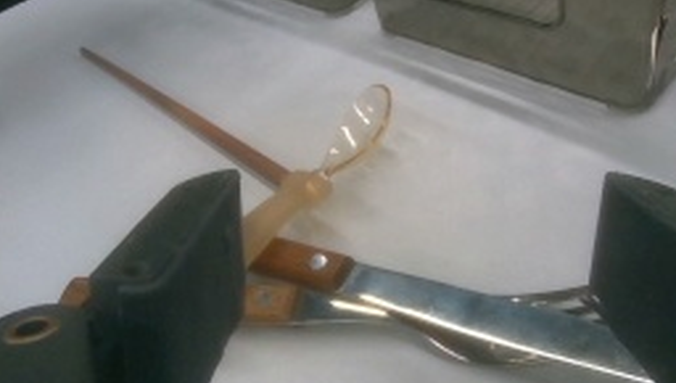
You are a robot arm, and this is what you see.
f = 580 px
<question>Tell me the distance from the camera to the point at (133,199).
a) 0.031 m
b) 0.131 m
c) 0.064 m
d) 0.270 m</question>
<answer>d</answer>
<question>Tell me the distance from the camera to the fork at pixel (458,342).
a) 0.172 m
b) 0.369 m
c) 0.080 m</question>
<answer>a</answer>
<question>depth from camera for the knife at pixel (495,334)
a) 0.078 m
b) 0.349 m
c) 0.165 m</question>
<answer>c</answer>
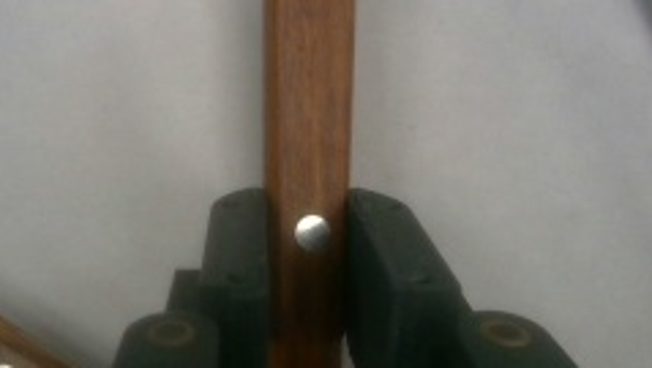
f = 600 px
<question>Tell me the distance from the camera to the knife at pixel (309,113).
a) 0.085 m
b) 0.060 m</question>
<answer>a</answer>
<question>Tell me the distance from the camera to the point at (36,333).
a) 0.115 m
b) 0.056 m
c) 0.475 m
d) 0.234 m</question>
<answer>a</answer>
<question>depth from camera for the point at (448,336)
a) 0.015 m
b) 0.033 m
c) 0.071 m
d) 0.155 m</question>
<answer>c</answer>
